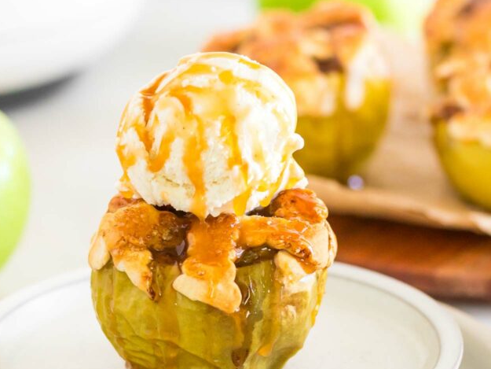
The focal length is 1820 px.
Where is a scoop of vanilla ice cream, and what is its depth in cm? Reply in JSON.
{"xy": [212, 136], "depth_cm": 54.1}
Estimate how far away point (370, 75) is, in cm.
77.4
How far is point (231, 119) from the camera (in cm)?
54.0
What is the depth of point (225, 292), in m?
0.542
